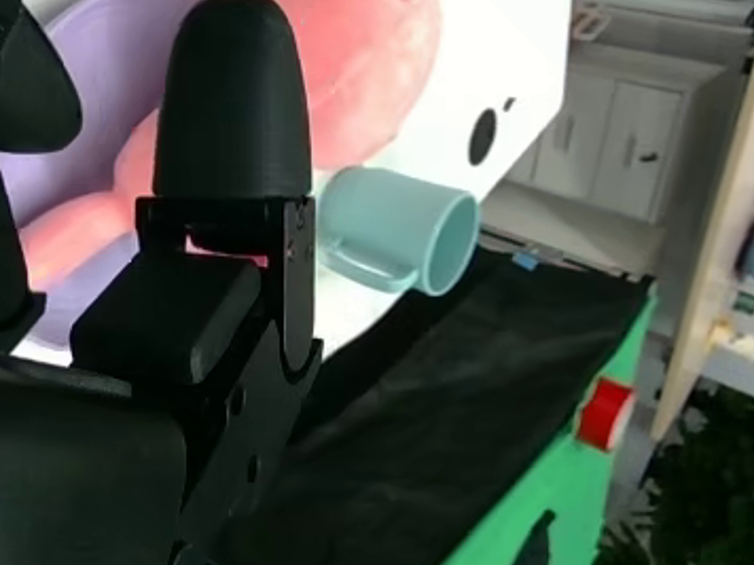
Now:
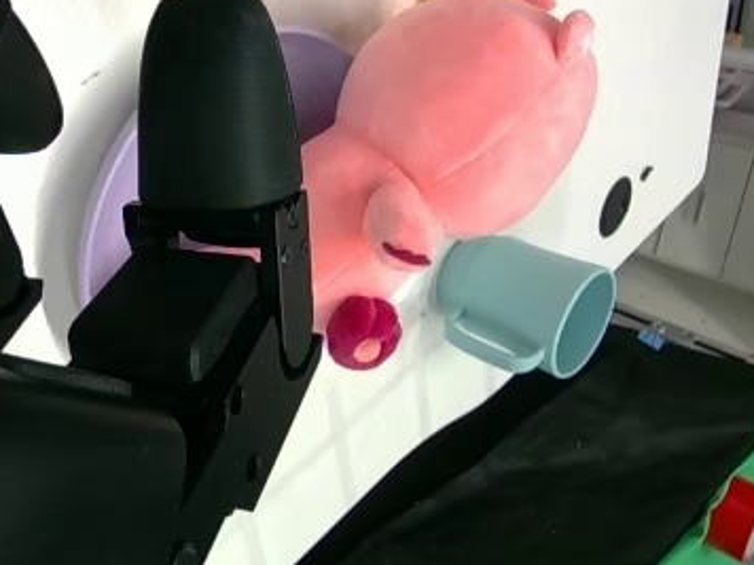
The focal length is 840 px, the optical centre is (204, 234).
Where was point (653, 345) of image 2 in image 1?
[526, 266]
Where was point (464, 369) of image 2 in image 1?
[351, 295]
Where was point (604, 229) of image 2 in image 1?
[473, 158]
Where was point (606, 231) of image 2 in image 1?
[475, 160]
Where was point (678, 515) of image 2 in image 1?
[552, 416]
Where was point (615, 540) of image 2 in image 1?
[497, 444]
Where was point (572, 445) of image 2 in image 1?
[457, 361]
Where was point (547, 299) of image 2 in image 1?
[416, 223]
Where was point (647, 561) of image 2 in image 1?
[525, 460]
